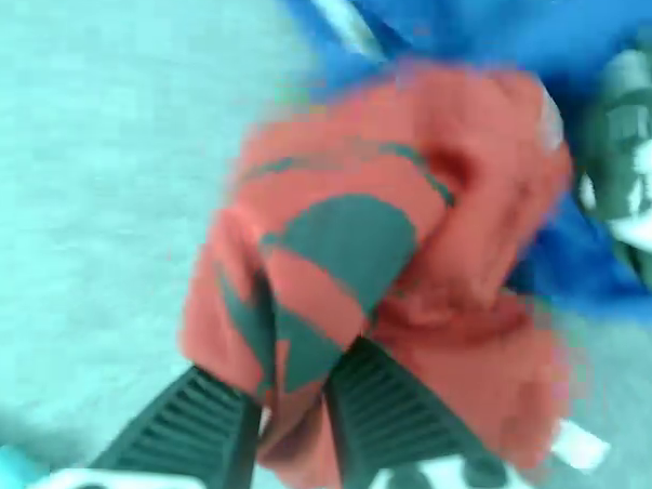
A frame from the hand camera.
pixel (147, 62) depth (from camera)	24.8 centimetres
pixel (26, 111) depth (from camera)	25.3 centimetres
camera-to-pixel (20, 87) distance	25.2 centimetres
